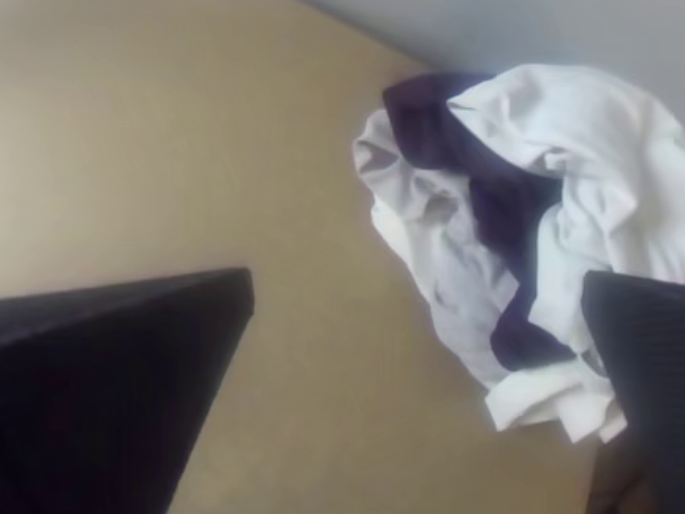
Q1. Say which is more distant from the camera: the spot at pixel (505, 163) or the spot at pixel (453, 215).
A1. the spot at pixel (453, 215)

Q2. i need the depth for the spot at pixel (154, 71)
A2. roughly 0.500 m

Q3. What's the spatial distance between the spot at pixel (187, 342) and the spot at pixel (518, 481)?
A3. roughly 0.415 m

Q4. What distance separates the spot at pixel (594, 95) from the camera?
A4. roughly 0.346 m

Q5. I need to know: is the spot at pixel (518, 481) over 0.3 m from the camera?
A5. yep

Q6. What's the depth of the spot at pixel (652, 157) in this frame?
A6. roughly 0.336 m

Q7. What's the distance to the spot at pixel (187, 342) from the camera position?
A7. roughly 0.089 m

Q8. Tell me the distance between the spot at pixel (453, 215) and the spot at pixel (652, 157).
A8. roughly 0.159 m

